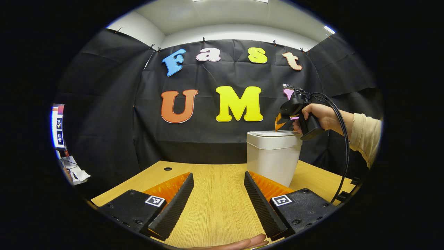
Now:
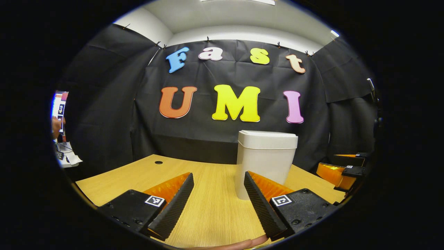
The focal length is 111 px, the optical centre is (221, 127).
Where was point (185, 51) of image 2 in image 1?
[181, 53]
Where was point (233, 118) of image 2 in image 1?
[237, 118]
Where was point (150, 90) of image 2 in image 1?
[149, 96]
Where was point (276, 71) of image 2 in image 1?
[274, 69]
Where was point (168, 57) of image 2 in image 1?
[164, 60]
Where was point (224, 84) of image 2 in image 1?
[225, 86]
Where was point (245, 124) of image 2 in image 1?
[249, 123]
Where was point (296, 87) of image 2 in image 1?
[294, 84]
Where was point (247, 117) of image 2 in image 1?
[251, 116]
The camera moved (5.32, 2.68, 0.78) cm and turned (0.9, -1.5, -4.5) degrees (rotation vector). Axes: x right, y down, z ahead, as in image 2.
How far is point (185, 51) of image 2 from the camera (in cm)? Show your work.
Match in image 1: (181, 53)
Lens distortion: too large to triangulate
Estimated depth: about 76.5 cm
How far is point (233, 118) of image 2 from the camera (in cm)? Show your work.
Match in image 1: (237, 118)
Lens distortion: small
With the camera's turn undone = (237, 118) rotated by (-0.9, 1.5, 4.5) degrees = (241, 121)
Shift in x = 241 - 233 = 8 px, too small to triangulate
Estimated depth: about 73.5 cm
